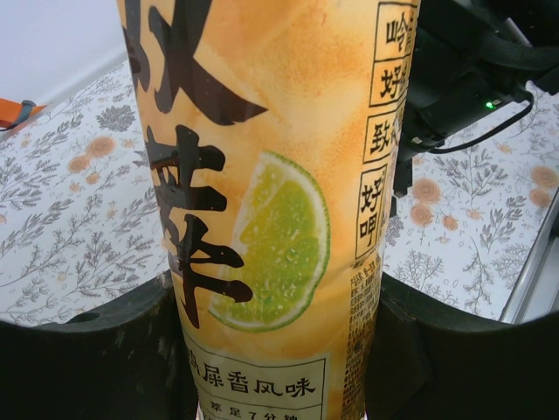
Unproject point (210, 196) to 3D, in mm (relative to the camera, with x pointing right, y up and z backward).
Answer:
(-12, 3, -63)

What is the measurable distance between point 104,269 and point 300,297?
0.42m

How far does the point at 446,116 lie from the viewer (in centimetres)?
23.7

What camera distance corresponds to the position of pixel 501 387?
0.158 ft

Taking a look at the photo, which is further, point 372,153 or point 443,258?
point 443,258

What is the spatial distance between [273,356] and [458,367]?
37 millimetres

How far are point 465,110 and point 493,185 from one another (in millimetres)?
318

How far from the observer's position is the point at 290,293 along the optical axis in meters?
0.07

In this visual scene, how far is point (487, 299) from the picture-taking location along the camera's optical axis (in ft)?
1.34

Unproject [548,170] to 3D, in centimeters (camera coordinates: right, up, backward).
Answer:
(40.2, 6.0, -49.9)

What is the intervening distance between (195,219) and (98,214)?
1.497 feet

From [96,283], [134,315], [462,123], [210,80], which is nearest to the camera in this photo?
[210,80]

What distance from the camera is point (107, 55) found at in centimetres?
63.0

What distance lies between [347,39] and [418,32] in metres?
0.17

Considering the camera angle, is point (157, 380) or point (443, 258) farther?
point (443, 258)

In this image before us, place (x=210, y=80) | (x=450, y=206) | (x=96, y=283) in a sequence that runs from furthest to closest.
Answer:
(x=450, y=206) → (x=96, y=283) → (x=210, y=80)

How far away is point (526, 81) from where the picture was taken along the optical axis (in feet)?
0.66

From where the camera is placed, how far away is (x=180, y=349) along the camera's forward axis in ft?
0.31

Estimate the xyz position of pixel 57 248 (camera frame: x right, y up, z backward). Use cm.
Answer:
(-28.3, -4.9, -43.9)

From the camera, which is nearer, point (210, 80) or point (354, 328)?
point (210, 80)

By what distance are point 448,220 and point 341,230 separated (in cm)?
44.8

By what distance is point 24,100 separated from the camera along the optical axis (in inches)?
22.00

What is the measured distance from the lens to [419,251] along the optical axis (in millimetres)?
437
